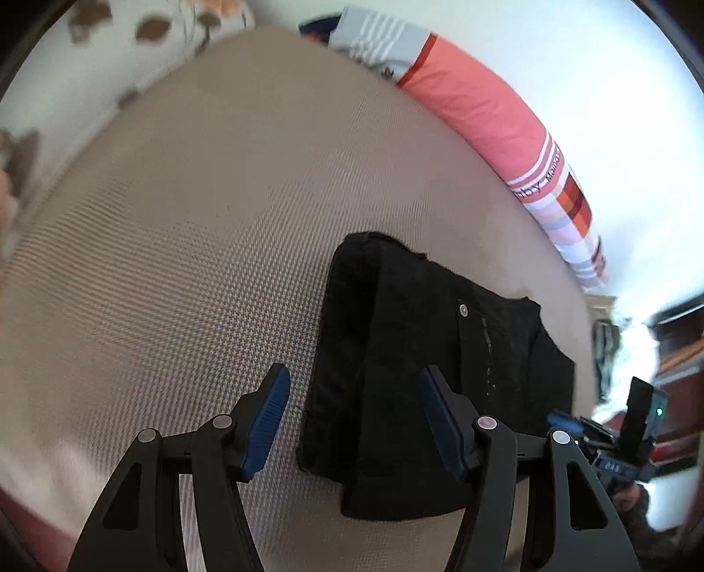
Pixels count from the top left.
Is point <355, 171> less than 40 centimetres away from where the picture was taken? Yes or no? Yes.
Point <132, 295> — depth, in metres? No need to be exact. Around 0.11 metres.
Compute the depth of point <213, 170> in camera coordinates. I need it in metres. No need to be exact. Around 0.15 metres.
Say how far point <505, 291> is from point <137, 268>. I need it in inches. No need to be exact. Around 14 inches.
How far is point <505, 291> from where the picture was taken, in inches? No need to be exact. Around 12 inches.
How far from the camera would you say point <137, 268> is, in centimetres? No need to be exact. Around 11 centimetres.
